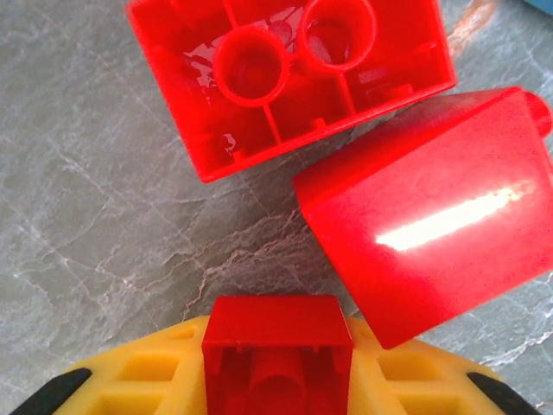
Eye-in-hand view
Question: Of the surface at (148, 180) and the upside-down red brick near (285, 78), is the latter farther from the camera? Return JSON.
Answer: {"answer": false}

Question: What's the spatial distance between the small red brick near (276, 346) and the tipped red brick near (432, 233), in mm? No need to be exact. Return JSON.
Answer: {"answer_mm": 38}

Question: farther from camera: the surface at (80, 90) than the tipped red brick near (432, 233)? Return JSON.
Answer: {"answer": true}

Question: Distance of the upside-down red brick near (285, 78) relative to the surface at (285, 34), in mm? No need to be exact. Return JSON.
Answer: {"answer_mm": 23}

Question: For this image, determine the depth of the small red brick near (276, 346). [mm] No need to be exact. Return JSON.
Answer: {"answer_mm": 71}

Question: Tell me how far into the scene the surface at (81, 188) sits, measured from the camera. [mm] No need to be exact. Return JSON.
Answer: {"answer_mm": 86}

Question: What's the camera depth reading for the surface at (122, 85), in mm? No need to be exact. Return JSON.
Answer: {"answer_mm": 80}

